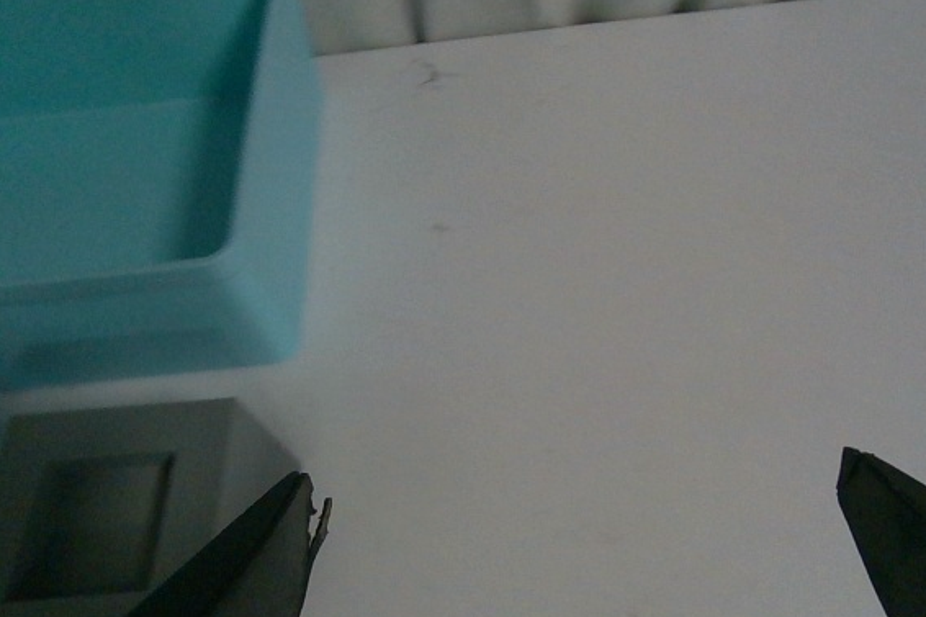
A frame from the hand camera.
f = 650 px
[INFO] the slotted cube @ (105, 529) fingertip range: 219 mm
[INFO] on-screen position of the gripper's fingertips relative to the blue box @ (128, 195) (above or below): below
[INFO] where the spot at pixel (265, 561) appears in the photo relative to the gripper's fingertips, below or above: below
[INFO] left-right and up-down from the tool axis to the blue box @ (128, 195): left 252 mm, then down 66 mm
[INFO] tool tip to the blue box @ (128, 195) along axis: 337 mm
